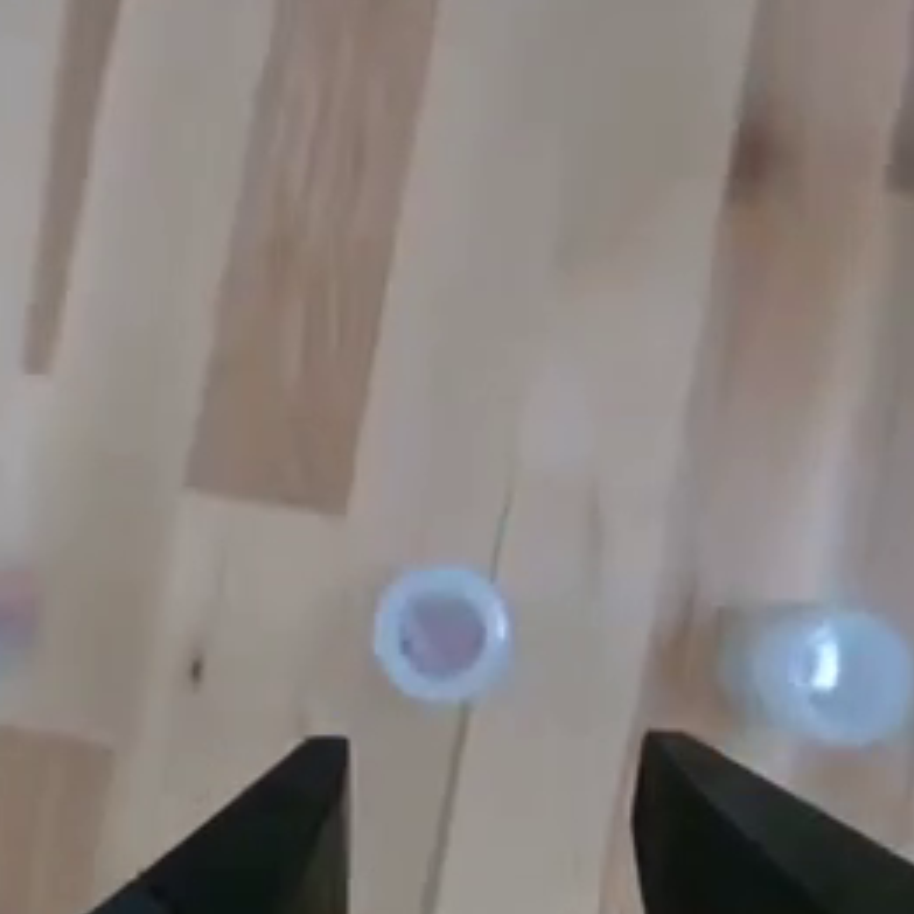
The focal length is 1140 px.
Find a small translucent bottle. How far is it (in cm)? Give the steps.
Pixel: (821, 670)
Opposite edges: (819, 607), (819, 744)
Size in pixels = 744 - 607 = 137 px
Actual size ≈ 3.1 cm
Distance from the camera = focal length × actual size / size in pixels = 1140 × 3.1 / 137 = 25.8 cm
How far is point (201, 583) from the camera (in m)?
0.320
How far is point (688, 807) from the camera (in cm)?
9.0
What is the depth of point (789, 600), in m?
0.313
